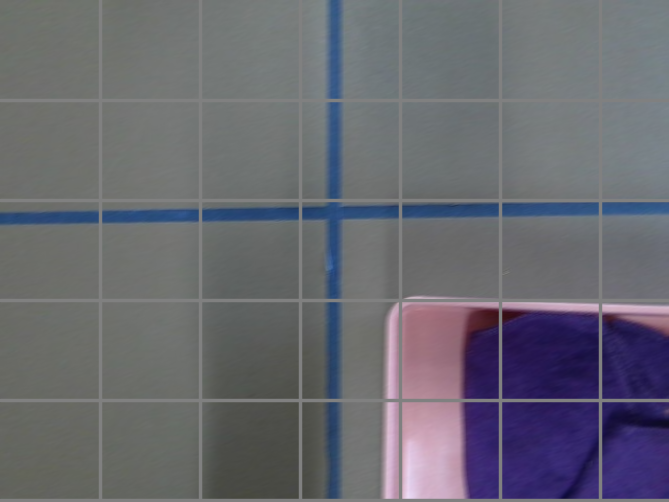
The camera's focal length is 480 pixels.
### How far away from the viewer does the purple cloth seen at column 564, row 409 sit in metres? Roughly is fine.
0.33

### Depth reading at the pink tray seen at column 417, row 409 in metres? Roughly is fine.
0.36

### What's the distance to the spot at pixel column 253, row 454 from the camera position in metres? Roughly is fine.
0.37

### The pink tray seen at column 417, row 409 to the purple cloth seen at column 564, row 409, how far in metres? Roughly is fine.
0.10

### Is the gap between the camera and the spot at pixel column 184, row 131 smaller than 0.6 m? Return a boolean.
true

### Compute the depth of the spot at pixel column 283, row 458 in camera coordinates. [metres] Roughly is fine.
0.37

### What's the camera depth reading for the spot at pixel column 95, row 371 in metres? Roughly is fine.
0.38

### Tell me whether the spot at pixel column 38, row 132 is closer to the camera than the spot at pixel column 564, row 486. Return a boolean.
false

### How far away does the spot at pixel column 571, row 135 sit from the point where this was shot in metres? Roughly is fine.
0.36

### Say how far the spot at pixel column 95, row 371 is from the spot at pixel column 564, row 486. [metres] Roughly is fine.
0.36

